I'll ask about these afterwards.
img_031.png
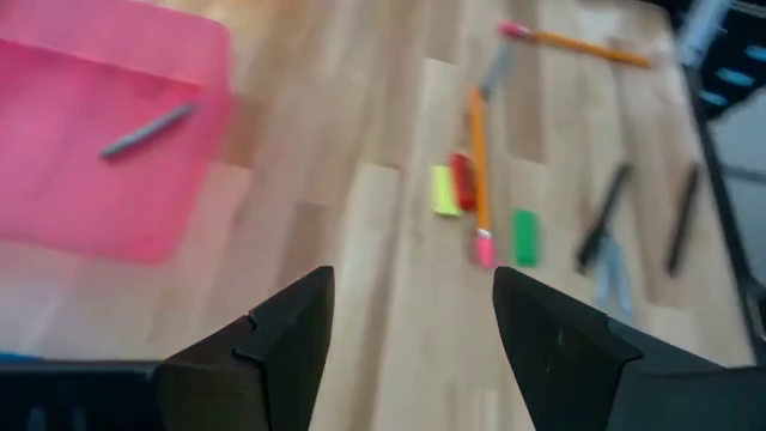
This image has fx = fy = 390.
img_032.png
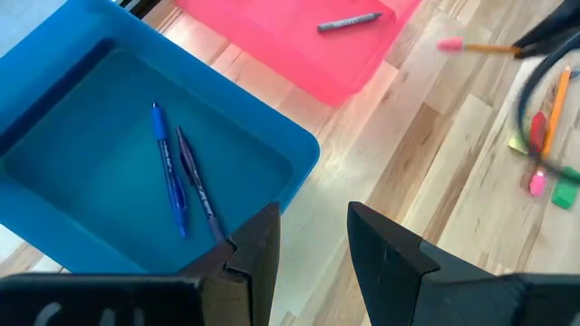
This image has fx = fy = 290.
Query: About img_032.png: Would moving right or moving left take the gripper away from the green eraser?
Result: left
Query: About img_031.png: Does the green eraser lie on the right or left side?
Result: right
